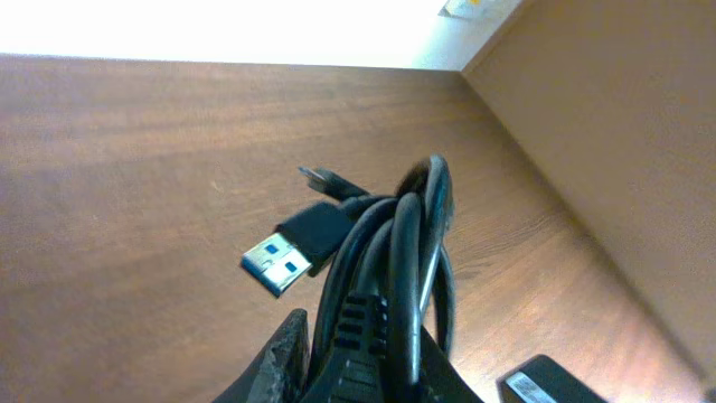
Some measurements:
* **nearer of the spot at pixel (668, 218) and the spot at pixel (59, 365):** The spot at pixel (59, 365).
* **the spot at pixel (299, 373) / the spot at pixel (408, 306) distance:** 2.6 centimetres.
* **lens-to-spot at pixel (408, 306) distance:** 7.8 centimetres.
